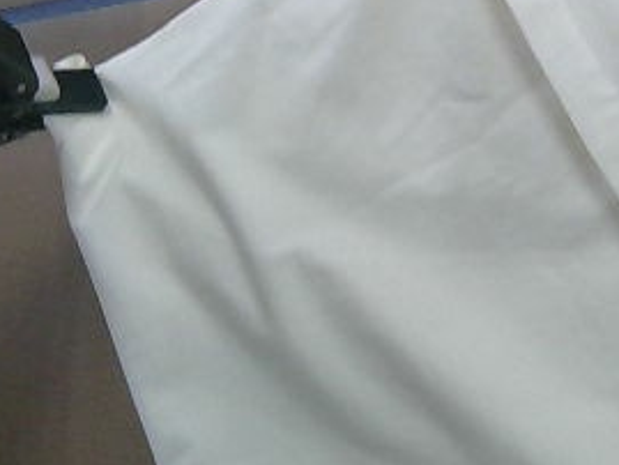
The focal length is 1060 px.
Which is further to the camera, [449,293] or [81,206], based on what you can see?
[81,206]

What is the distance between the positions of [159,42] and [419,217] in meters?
0.172

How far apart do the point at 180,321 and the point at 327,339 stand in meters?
0.086

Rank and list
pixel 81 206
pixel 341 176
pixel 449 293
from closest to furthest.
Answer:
pixel 449 293 → pixel 341 176 → pixel 81 206

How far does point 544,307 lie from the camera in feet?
1.238

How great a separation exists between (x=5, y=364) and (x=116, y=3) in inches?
7.59

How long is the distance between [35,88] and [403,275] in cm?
17.3

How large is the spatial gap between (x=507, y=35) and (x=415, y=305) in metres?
0.108

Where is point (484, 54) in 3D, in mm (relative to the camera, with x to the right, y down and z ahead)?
(67, -69, 403)

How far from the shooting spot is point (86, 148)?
528 mm

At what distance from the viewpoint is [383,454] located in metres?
0.409

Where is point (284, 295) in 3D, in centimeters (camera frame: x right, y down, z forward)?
(-1.0, 2.5, 43.7)

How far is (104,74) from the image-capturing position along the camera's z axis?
0.529 meters

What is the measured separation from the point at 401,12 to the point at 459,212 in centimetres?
8.9

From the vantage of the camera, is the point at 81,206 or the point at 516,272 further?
the point at 81,206

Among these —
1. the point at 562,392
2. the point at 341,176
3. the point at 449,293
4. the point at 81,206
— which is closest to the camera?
the point at 562,392

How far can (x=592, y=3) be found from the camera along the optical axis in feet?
1.225

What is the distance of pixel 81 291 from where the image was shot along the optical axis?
0.541 m

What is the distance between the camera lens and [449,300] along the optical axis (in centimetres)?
39.8

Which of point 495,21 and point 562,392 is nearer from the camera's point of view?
point 562,392

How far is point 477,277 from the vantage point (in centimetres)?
39.4

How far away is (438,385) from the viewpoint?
1.280ft

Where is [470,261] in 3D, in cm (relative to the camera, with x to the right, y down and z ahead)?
(6.0, 1.1, 39.7)
